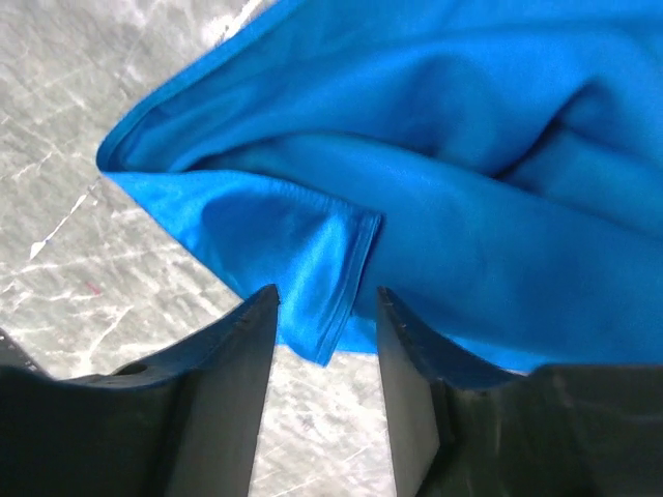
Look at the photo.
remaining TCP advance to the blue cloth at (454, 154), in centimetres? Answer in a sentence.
Only counting the approach direction, the blue cloth at (454, 154) is forward of the fingertip plane by 4.7 cm.
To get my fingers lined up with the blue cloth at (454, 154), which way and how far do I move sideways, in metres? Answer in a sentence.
The arm's lateral step to align the jaws with the blue cloth at (454, 154) is 0.049 m right.
